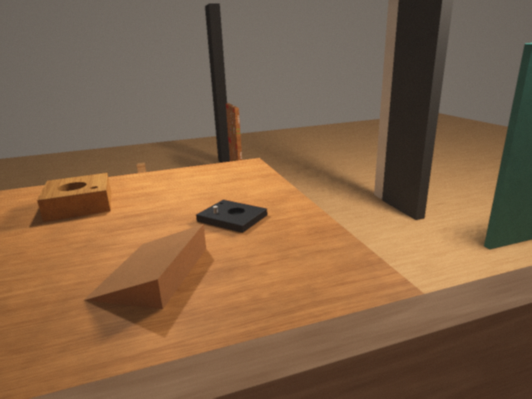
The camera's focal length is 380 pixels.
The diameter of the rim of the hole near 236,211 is 3 centimetres.
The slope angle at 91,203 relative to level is 90°.
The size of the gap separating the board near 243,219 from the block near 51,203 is 19 centimetres.
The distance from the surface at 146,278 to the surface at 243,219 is 23 centimetres.
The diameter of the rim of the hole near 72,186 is 5 centimetres.
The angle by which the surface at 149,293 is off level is 90°.
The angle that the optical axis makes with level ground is 22°.
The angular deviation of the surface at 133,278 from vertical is 69°.
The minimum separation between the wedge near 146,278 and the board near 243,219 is 7 centimetres.
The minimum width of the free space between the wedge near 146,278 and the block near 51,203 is 18 centimetres.
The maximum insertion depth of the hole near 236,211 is 1 centimetre.
